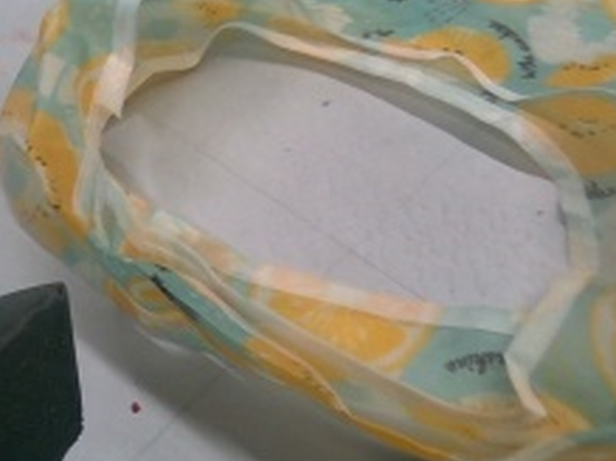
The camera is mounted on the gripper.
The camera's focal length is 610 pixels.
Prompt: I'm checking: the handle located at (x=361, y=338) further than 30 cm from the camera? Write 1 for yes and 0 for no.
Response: 0

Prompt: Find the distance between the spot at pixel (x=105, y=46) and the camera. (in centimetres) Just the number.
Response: 18.7

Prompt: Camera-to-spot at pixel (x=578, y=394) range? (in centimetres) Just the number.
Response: 13.7

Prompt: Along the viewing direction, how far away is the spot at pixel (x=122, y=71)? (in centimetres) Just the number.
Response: 18.8

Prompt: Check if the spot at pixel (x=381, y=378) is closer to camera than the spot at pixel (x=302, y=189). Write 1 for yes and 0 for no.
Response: 1

